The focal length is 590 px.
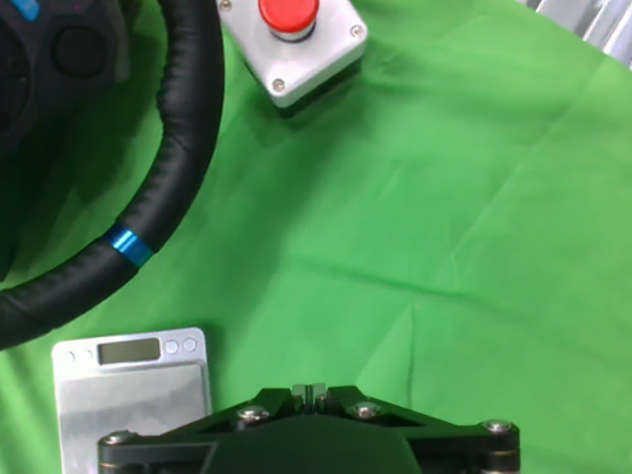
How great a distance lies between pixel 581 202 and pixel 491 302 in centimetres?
9.7

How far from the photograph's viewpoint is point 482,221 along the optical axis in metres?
0.428

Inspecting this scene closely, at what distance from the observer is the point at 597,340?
1.395 feet

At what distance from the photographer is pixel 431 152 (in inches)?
16.91

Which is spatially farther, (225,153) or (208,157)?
(225,153)

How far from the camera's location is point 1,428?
0.424 metres

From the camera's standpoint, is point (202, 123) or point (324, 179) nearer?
point (202, 123)

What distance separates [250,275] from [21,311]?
158 mm

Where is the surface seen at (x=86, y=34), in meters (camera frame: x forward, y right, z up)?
(0.301, -0.116, 0.102)

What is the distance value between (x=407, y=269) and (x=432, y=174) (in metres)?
0.071

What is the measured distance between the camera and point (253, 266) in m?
0.429

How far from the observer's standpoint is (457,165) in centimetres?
42.9

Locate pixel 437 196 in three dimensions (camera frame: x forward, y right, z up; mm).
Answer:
(429, 88, 29)

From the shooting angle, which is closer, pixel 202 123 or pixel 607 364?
pixel 202 123

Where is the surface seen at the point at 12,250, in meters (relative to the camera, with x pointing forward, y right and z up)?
(0.405, -0.205, -0.009)

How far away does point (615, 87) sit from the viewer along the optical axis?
429mm

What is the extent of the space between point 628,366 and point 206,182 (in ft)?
1.080

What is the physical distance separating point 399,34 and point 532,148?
126mm

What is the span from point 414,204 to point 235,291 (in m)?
0.144

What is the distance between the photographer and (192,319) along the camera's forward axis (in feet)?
1.405

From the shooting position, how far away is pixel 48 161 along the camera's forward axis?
42.0 cm
